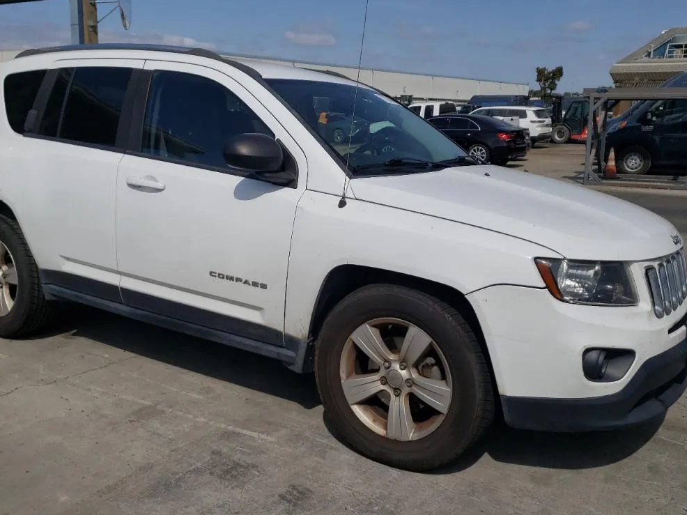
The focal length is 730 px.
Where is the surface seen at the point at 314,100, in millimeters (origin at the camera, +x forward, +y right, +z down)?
(3973, -159, -864)

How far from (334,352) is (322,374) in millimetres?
144

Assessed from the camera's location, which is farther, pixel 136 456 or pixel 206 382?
pixel 206 382

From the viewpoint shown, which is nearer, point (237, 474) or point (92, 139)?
point (237, 474)

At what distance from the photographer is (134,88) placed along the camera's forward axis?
418 centimetres

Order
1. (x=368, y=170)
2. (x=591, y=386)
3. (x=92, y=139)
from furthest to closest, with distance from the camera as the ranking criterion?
(x=92, y=139), (x=368, y=170), (x=591, y=386)

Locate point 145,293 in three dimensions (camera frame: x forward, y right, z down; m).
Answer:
(4.07, -1.12, 0.20)

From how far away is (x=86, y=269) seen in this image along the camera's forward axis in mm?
4324

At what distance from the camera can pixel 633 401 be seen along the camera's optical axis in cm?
306

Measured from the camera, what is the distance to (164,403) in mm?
4023

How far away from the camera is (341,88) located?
438cm

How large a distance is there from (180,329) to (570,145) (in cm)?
3141

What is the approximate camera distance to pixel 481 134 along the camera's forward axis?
20643mm

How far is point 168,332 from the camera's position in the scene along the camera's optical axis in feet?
17.1

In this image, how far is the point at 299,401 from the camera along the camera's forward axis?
4.12 meters

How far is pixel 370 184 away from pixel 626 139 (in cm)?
1544

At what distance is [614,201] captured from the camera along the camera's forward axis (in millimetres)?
4023

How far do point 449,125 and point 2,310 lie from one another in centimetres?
1758

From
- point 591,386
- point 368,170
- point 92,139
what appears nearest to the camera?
point 591,386

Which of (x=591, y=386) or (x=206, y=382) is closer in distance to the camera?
(x=591, y=386)

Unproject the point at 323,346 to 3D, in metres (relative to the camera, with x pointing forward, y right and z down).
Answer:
(3.46, -0.09, 0.42)

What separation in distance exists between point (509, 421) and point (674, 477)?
3.09 feet

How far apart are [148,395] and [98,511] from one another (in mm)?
1170
